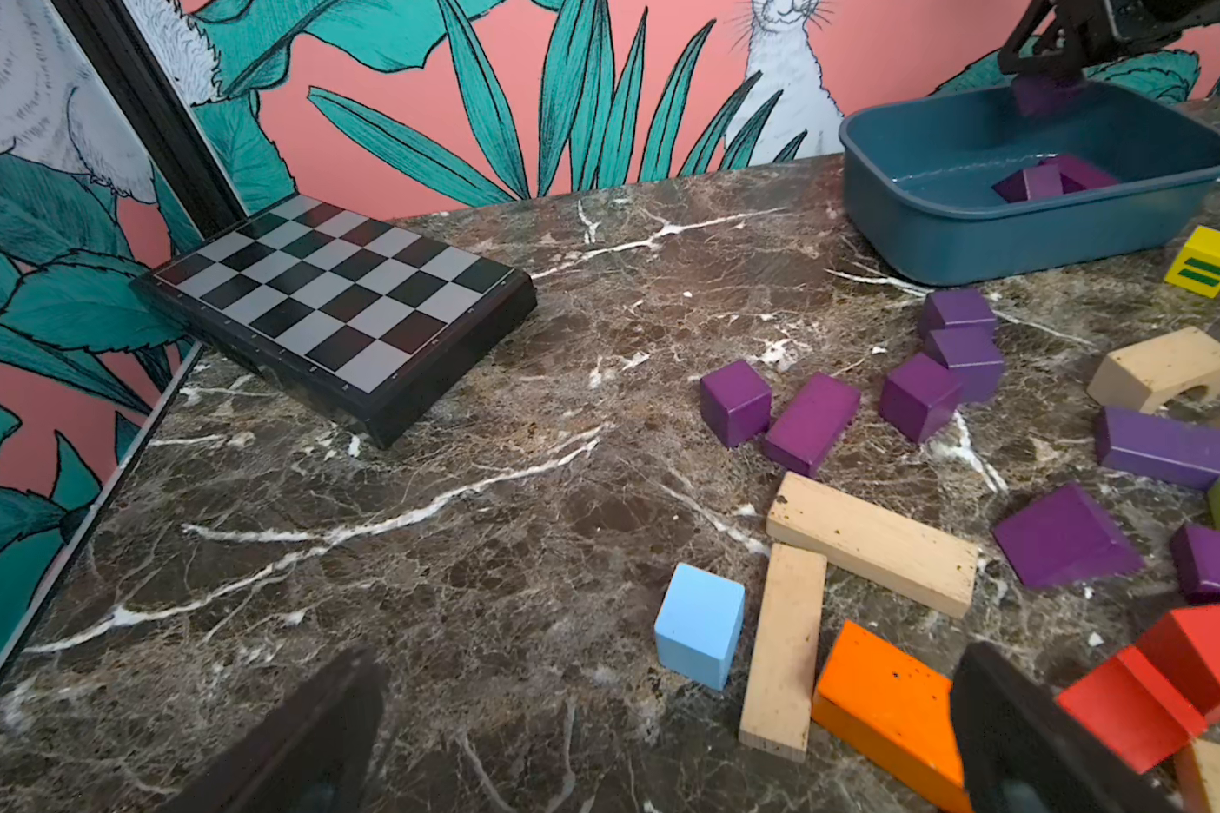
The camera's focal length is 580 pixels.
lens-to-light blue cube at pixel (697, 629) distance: 22.5 cm
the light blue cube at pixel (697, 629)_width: 3.2 cm
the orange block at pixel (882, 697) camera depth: 20.5 cm
